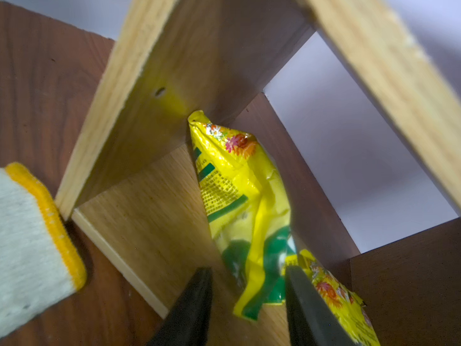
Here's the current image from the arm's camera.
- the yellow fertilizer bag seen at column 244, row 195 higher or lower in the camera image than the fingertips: higher
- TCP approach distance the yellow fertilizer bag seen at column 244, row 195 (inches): 2.4
